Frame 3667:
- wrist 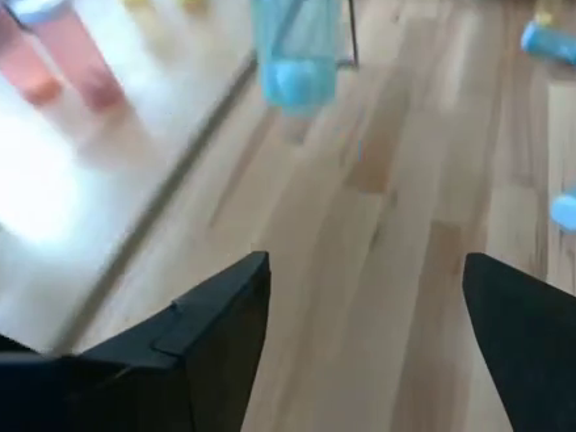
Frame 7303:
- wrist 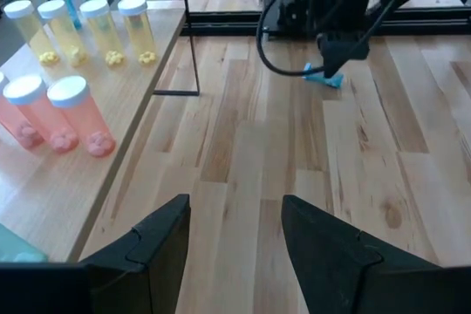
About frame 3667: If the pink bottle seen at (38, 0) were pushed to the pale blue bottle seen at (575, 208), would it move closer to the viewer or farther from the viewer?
farther
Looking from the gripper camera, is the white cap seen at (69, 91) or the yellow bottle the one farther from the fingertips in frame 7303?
the yellow bottle
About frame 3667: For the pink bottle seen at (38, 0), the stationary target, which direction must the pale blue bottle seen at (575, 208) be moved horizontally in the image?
left
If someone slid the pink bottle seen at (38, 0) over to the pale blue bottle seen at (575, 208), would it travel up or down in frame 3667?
down
